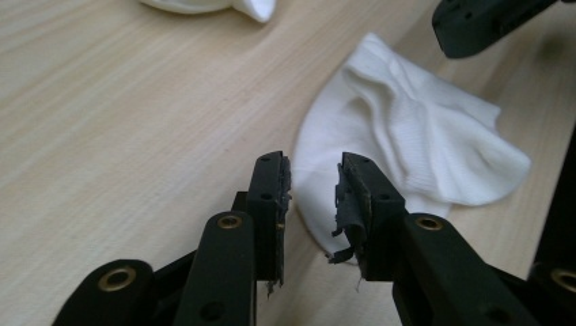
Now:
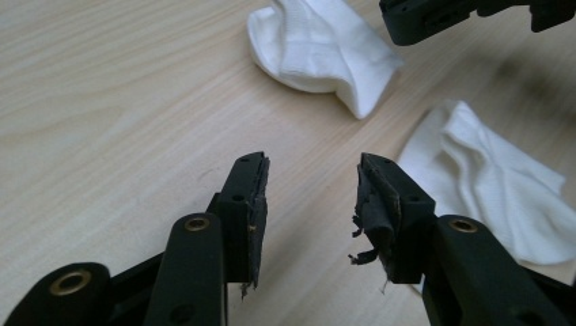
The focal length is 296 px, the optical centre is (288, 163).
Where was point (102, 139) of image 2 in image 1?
out of view
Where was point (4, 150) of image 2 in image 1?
out of view
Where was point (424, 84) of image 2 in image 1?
[340, 24]
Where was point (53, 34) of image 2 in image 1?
out of view
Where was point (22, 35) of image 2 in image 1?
out of view
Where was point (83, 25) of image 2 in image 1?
out of view
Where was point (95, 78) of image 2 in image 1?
out of view
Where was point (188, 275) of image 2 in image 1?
on the gripper
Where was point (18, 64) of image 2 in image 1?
out of view
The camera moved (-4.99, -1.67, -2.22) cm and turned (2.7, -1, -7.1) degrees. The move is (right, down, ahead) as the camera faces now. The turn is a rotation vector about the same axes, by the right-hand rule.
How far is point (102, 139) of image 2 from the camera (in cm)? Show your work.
Match in image 1: out of view, so can't triangulate
Estimated depth ~ 14.6 cm
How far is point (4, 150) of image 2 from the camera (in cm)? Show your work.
Match in image 1: out of view, so can't triangulate
Estimated depth ~ 13.5 cm
